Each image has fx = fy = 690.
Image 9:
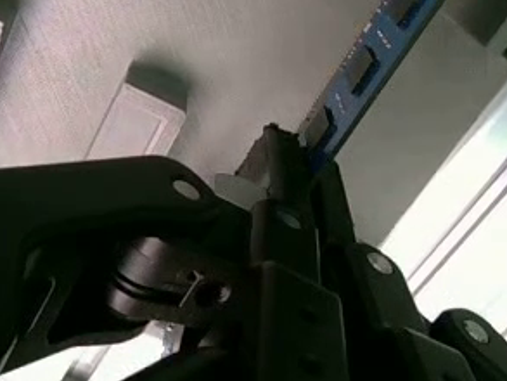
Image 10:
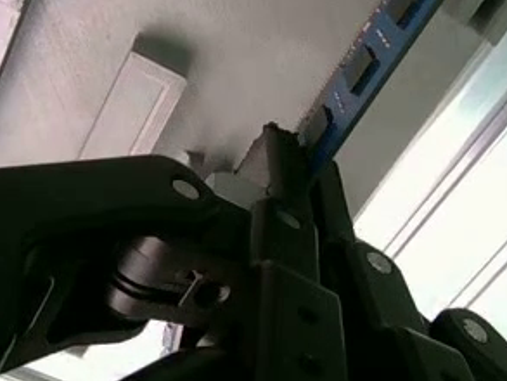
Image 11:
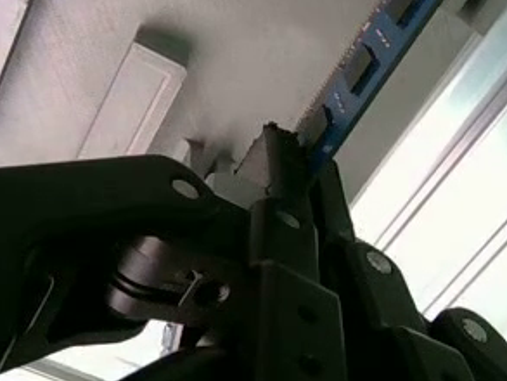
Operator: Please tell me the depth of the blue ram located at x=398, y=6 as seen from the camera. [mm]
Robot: 149 millimeters.
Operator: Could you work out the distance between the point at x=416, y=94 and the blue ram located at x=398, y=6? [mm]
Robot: Somewhere around 76 millimeters.
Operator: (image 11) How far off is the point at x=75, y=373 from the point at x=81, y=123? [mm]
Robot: About 116 millimeters.
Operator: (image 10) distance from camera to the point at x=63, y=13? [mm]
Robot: Estimated at 193 millimeters.
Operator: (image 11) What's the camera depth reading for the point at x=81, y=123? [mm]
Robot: I'd say 218 millimeters.
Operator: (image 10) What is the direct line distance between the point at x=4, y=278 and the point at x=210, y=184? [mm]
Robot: I'd say 62 millimeters.
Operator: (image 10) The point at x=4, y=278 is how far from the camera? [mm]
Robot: Approximately 80 millimeters.
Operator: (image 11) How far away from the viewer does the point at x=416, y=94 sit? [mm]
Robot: Looks like 222 millimeters.
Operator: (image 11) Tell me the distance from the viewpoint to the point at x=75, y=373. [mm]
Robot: Looks like 279 millimeters.
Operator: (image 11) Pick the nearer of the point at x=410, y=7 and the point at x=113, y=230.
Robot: It looks like the point at x=113, y=230 is nearer.
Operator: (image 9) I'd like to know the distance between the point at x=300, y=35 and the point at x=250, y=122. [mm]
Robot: Around 27 millimeters.
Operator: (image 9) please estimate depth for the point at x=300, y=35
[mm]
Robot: That's 177 millimeters.
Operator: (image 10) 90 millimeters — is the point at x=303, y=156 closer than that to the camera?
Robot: no
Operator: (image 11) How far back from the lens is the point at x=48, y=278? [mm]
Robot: Roughly 97 millimeters.
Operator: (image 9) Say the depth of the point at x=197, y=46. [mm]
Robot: 176 millimeters.
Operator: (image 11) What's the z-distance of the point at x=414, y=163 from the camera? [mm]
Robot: Roughly 240 millimeters from the viewpoint.
